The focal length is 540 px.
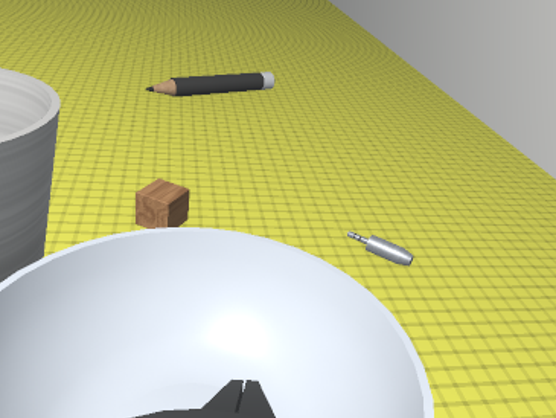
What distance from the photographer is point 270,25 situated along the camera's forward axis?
816mm

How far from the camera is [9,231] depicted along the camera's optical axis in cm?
19.1

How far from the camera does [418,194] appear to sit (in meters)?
0.386

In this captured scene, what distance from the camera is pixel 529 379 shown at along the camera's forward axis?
241mm

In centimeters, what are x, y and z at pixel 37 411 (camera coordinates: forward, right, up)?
(18.1, -7.8, -6.5)

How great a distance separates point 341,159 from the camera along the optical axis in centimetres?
42.1

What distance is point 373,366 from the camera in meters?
0.192

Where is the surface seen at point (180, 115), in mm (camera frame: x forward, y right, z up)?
(454, -81, 79)

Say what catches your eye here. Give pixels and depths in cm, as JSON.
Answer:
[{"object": "plug", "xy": [384, 249], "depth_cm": 30.3}, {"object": "bowl", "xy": [159, 353], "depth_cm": 21.7}, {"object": "cube", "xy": [162, 205], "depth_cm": 29.1}, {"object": "marker", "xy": [214, 84], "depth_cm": 49.9}]

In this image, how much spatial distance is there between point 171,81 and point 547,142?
0.428 metres

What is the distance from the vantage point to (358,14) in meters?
1.246

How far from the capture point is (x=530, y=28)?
25.33 inches
